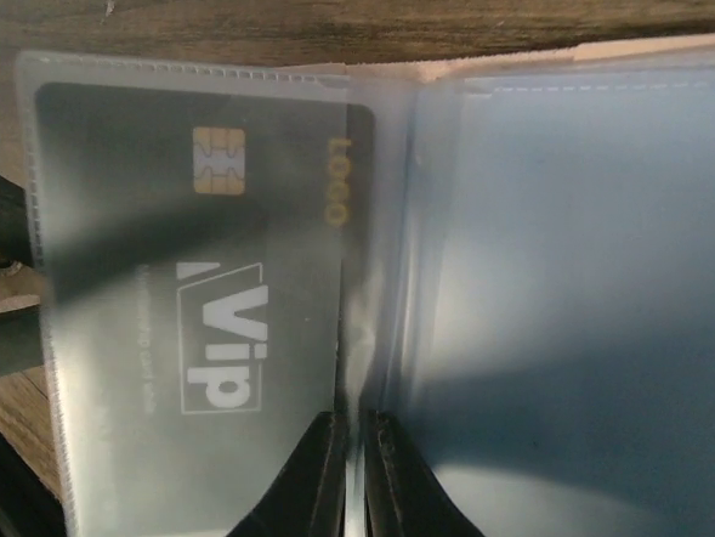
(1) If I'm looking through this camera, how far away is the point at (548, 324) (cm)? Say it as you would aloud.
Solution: eight centimetres
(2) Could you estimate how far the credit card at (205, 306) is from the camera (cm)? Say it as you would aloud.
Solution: nine centimetres
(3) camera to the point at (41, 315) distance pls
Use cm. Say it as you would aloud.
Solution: eight centimetres
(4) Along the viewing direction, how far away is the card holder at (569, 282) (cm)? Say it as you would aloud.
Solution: eight centimetres
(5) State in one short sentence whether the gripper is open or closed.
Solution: The gripper is nearly closed, with only a narrow gap between its tips.
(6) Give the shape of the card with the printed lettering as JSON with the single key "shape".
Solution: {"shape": "rectangle with rounded corners"}
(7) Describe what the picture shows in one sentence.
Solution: A dark gripper reaches over an open, translucent plastic card holder on a wooden surface, with a grey card marked "Vip" in its left pocket.
